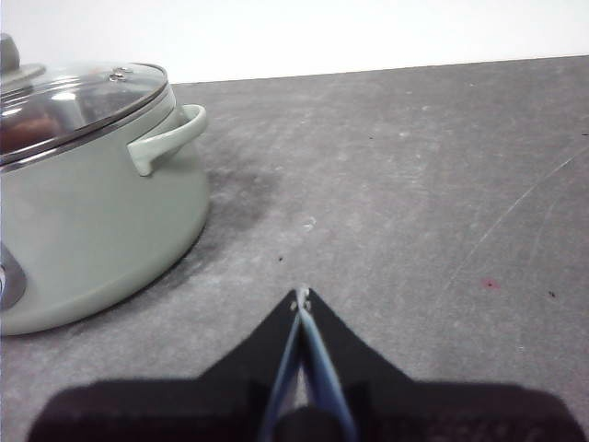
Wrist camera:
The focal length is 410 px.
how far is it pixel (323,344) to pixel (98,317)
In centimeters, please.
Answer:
approx. 28.5cm
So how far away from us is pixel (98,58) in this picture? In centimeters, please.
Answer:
approx. 91.1cm
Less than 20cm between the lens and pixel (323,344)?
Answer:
yes
